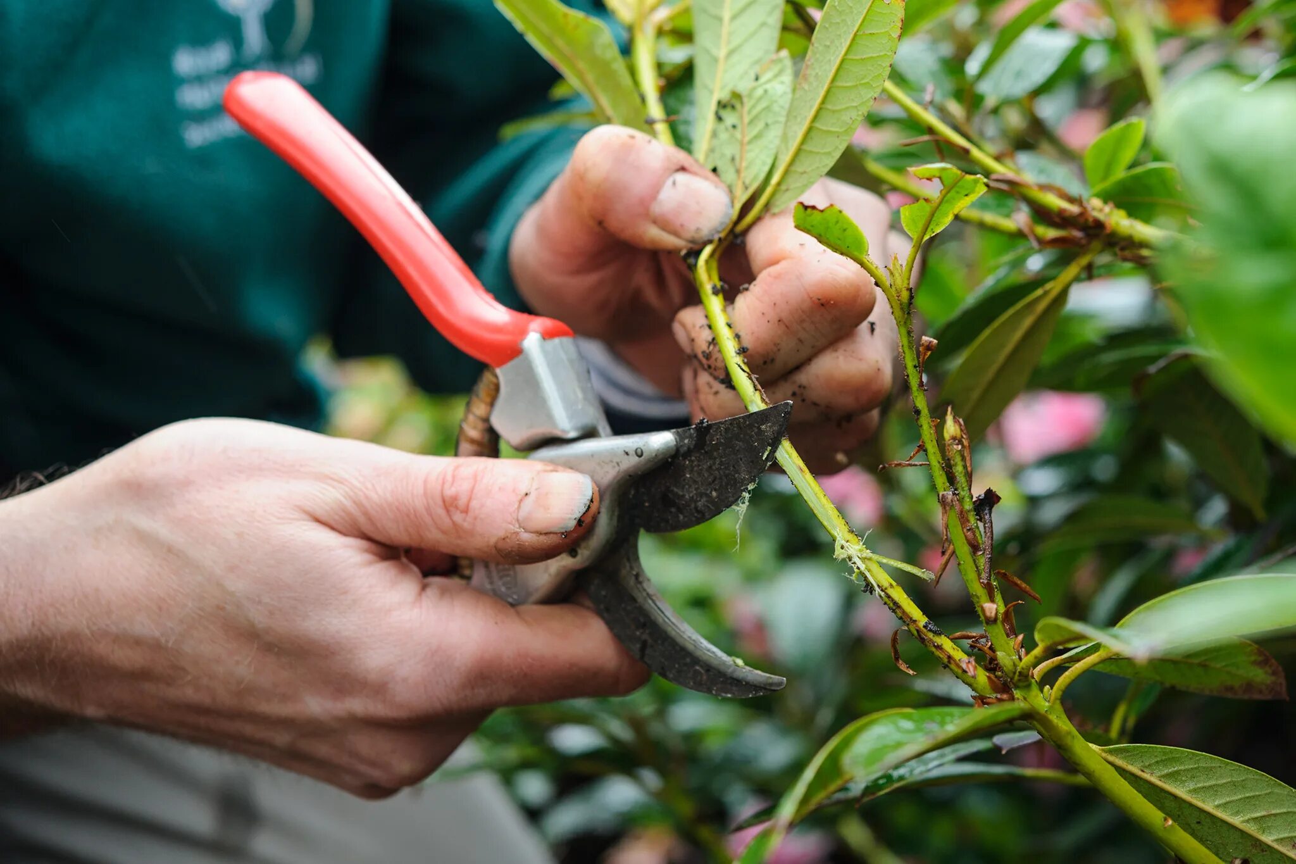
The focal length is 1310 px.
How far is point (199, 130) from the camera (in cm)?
49.8
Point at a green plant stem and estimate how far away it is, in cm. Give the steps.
Pixel: (818, 495)
Edges: (693, 269), (981, 693)
Span in pixels = √((981 - 693)² + (693 - 269)²) = 513 px
Physical span ≈ 11.1 cm
Depth = focal length × physical span / span in pixels = 1310 × 11.1 / 513 = 28.3 cm
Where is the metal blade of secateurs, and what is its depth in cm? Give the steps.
Pixel: (666, 632)
Edges: (586, 570), (762, 694)
Span in pixels = √((762 - 586)² + (694 - 570)²) = 215 px
Physical span ≈ 5.5 cm
Depth = focal length × physical span / span in pixels = 1310 × 5.5 / 215 = 33.5 cm
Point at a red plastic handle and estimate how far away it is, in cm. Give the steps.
Pixel: (383, 215)
Edges: (240, 75), (520, 352)
Span in pixels = √((520 - 240)² + (352 - 75)²) = 394 px
Physical span ≈ 11.0 cm
Depth = focal length × physical span / span in pixels = 1310 × 11.0 / 394 = 36.6 cm
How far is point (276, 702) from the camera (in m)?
0.361
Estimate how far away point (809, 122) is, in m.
0.300
